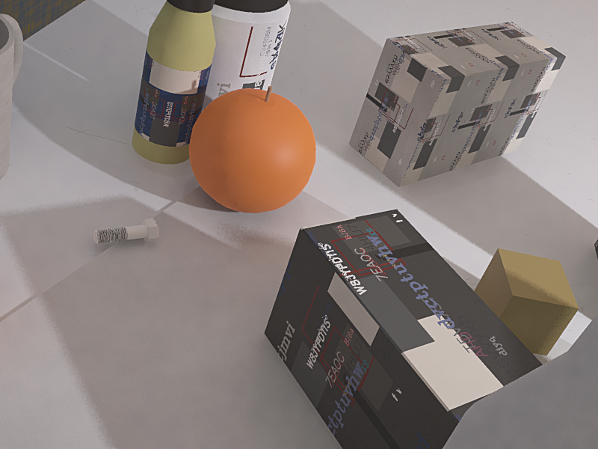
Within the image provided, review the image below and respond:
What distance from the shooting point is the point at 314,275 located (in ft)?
1.266

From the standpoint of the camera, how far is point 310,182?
56.7cm

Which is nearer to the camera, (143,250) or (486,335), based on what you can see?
(486,335)

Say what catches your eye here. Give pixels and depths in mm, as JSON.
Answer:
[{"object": "block", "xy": [528, 297], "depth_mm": 456}]

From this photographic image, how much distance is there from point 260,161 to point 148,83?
10.0cm

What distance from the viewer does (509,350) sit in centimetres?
35.9

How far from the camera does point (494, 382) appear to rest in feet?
1.116

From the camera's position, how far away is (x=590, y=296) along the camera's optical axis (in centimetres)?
55.0

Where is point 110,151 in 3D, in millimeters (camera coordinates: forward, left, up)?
(533, 129, 50)

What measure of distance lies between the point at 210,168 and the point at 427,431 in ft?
0.715

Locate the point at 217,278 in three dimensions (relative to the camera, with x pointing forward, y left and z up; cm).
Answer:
(46.2, 4.8, -3.2)

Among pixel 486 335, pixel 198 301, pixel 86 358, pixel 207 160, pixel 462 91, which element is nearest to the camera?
pixel 486 335

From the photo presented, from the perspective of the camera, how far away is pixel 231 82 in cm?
54.6

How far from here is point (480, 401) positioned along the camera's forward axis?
0.241 m

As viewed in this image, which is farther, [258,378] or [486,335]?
[258,378]

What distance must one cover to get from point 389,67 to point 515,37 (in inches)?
5.20

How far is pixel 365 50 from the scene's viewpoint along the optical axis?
769 mm

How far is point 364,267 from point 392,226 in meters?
0.042
